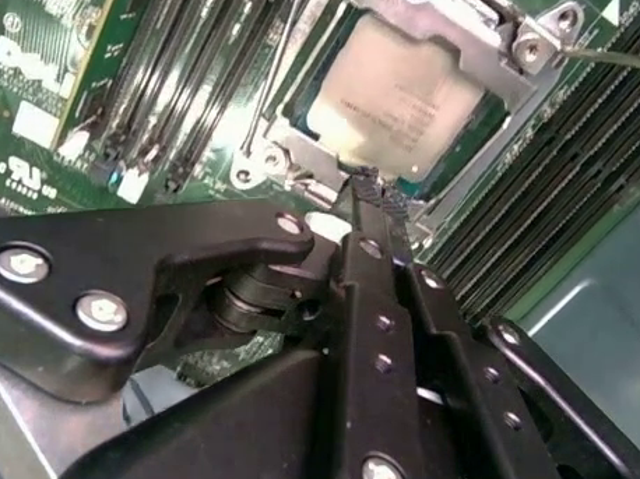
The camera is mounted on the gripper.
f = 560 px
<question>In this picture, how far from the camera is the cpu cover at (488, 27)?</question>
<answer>Approx. 156mm</answer>
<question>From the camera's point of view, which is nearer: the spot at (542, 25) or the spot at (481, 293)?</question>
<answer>The spot at (542, 25)</answer>
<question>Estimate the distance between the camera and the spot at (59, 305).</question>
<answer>Approx. 67mm</answer>
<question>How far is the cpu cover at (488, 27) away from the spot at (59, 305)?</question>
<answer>Approx. 137mm</answer>
